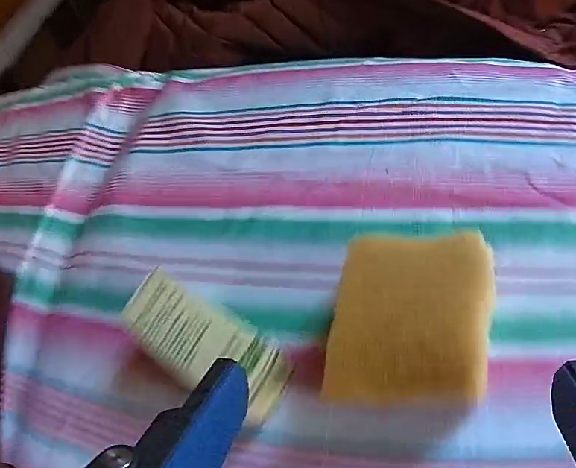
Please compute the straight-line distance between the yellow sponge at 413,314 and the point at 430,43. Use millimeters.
218
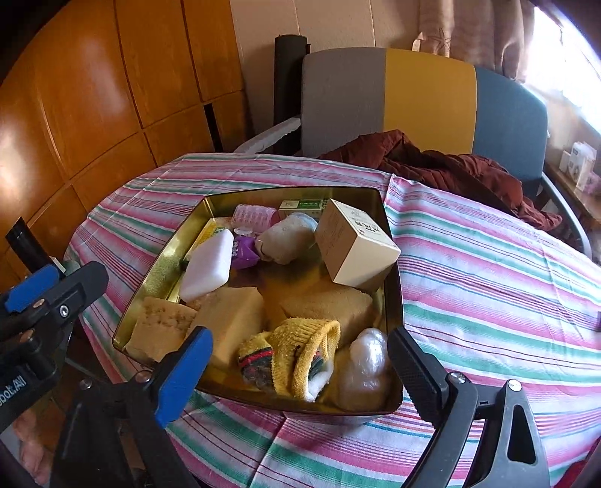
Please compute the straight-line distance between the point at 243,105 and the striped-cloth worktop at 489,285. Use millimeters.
1495
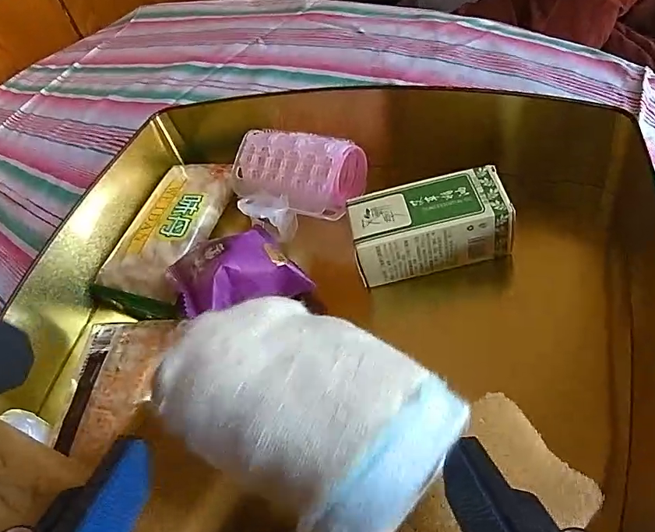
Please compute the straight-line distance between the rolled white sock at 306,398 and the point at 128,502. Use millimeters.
46
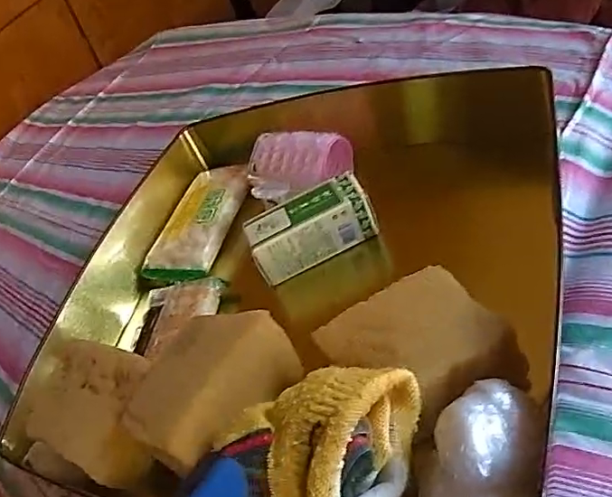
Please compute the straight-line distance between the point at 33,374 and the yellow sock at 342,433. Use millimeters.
209
